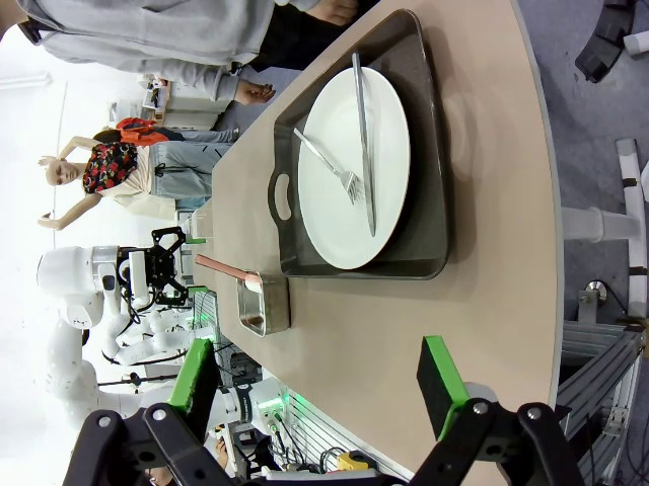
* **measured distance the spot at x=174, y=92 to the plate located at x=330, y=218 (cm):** 396
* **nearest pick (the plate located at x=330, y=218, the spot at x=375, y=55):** spot at x=375, y=55
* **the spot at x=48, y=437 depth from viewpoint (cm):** 314
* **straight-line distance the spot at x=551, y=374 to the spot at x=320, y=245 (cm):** 35
